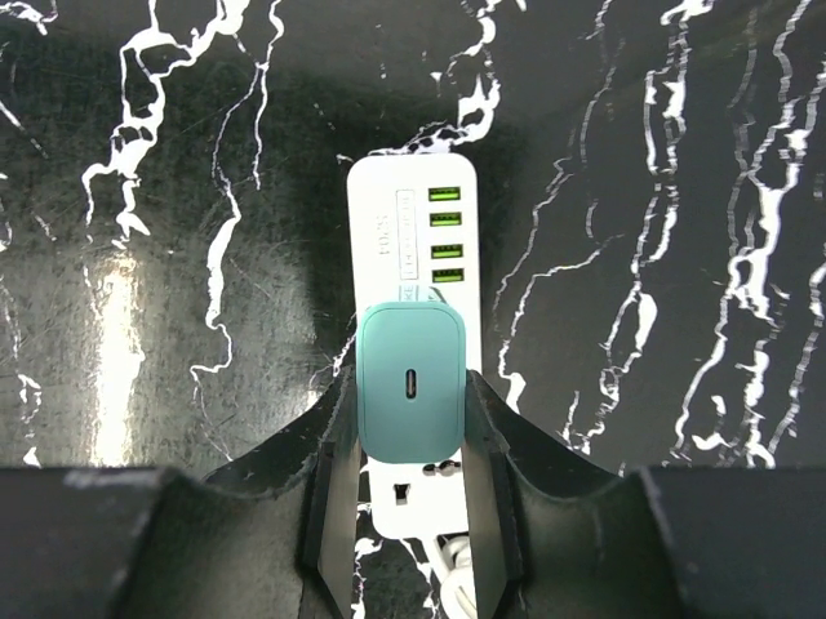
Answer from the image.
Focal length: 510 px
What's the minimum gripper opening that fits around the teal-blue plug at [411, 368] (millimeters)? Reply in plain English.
The estimated width of the teal-blue plug at [411, 368] is 28 mm.
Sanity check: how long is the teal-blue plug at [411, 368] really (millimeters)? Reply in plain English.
The span of the teal-blue plug at [411, 368] along its longest direction is 42 mm.
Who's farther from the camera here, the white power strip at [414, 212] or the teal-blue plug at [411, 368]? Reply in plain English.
When the white power strip at [414, 212] and the teal-blue plug at [411, 368] are compared by camera distance, the farther is the white power strip.
